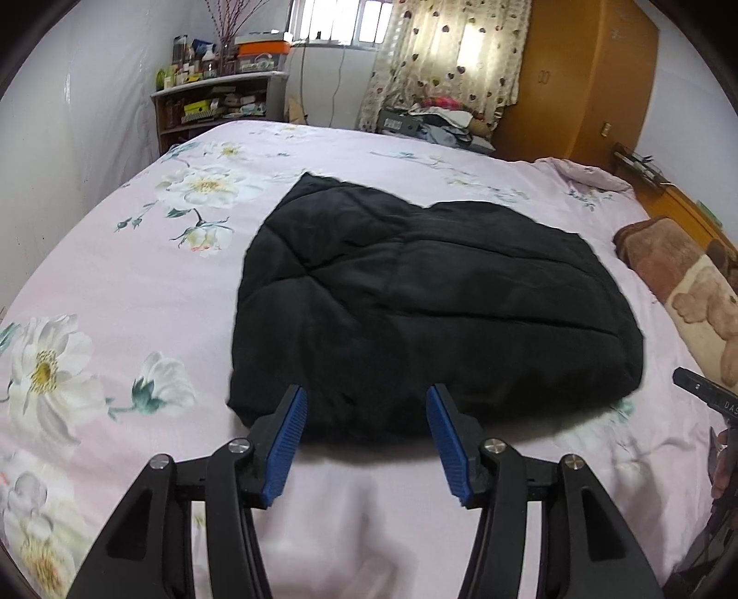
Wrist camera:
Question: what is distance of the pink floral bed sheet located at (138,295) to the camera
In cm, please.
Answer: About 23.5 cm.

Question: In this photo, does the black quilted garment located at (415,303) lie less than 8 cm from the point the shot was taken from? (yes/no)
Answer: No.

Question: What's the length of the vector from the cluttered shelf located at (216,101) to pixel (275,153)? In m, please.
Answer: About 1.118 m.

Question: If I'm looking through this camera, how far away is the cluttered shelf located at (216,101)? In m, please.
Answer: About 1.070 m.

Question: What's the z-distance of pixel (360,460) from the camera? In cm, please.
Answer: About 19.8 cm.

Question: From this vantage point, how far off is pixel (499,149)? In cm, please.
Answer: About 154.7 cm.

